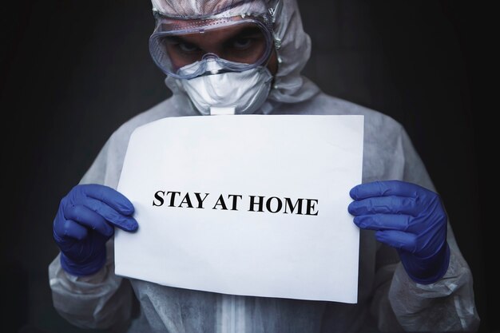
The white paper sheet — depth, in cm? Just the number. 87.8
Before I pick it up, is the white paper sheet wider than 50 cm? No
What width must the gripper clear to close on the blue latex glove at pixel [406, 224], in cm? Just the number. 8.6
